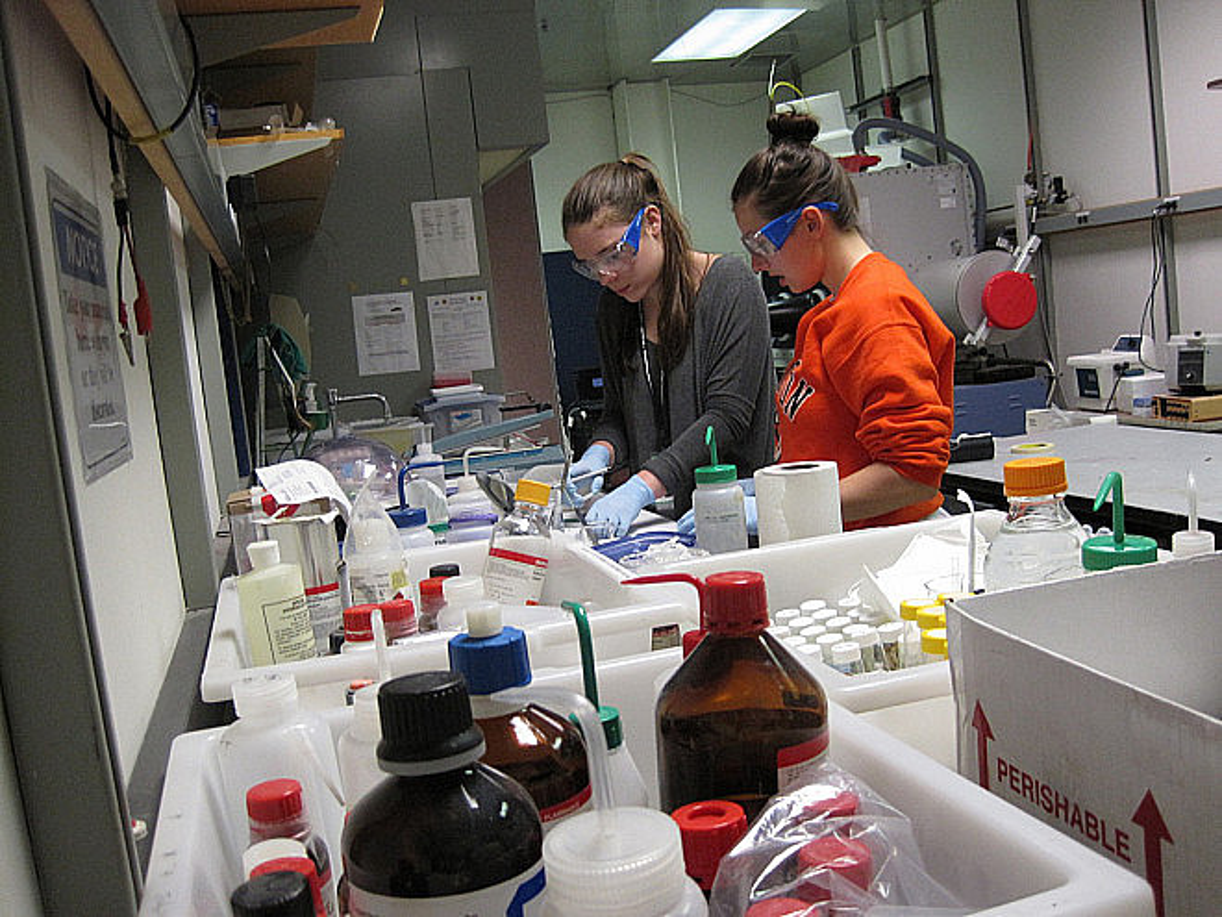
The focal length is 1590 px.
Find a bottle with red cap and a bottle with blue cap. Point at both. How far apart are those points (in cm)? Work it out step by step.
Bottle with red cap: at (735, 704), depth ≈ 127.9 cm
Bottle with blue cap: at (519, 725), depth ≈ 122.2 cm
Difference across the image ≈ 17.1 cm
Depth difference = 127.9 − 122.2 = 5.7 cm
Total distance = √(difference across the image² + depth difference²) = √(17.1² + 5.7²) = 18.0 cm
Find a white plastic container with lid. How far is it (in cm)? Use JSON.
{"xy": [276, 756], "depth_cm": 145.7}
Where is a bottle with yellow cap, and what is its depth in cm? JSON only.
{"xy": [1035, 528], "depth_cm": 176.9}
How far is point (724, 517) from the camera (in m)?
2.498
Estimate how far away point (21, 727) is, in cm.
138.2
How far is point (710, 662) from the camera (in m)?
1.290
